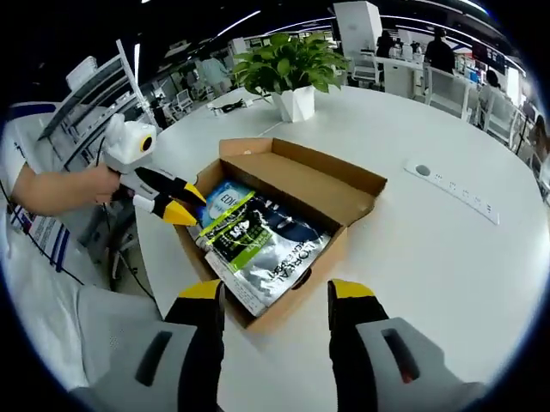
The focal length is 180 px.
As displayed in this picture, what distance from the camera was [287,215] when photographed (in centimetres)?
25.7

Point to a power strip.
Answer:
[454, 194]

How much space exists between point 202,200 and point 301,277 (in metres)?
0.200

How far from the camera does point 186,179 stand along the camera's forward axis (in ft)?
1.750

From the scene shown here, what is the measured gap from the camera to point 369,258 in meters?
0.240

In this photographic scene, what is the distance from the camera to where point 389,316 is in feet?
0.569

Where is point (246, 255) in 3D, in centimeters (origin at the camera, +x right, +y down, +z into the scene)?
(-3.9, 6.8, 22.8)

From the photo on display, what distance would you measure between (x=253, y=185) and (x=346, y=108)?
54.2cm

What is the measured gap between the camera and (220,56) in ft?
15.074

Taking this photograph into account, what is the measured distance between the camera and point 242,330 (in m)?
0.214

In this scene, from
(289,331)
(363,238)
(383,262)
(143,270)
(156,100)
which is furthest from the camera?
(156,100)

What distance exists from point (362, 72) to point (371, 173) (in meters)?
3.041

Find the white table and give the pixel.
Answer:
[447, 249]

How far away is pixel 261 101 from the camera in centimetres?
89.0

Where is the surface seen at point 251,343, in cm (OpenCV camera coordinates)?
(-3.5, 19.9, 19.8)

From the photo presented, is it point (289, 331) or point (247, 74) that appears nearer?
point (289, 331)

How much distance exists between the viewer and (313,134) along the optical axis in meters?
0.512

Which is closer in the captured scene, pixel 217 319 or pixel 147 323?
pixel 217 319

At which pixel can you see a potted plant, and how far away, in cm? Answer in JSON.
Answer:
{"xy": [292, 73], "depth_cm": 44.3}

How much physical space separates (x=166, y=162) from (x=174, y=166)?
0.384 ft
